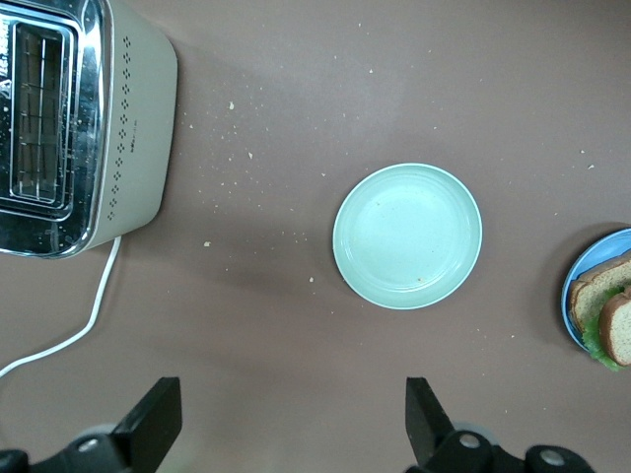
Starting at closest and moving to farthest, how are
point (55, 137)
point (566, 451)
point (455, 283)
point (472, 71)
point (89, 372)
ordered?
point (566, 451) < point (55, 137) < point (472, 71) < point (455, 283) < point (89, 372)

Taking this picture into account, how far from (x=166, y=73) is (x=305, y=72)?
164 mm

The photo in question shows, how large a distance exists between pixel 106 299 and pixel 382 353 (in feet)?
1.323

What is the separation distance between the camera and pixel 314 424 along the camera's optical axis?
0.592 meters

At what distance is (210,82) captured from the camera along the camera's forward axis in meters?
0.476

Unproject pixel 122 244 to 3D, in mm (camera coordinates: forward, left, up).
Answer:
(519, 268, -5)

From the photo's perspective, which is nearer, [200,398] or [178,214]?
[178,214]

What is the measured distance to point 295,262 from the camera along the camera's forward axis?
0.532m

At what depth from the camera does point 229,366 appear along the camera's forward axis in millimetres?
565

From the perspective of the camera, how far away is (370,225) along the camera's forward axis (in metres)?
0.517

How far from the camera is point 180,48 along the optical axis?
0.467 m

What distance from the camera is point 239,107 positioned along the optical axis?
19.05 inches

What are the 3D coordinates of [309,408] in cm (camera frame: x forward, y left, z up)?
(58.5, 1.5, -25.8)

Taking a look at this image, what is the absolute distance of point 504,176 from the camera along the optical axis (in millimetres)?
511

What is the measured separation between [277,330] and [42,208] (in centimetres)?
32.9

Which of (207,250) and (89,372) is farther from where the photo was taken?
(89,372)

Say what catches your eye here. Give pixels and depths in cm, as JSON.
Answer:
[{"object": "blue plate", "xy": [590, 260], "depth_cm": 53.5}]

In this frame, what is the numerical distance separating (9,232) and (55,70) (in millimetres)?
151
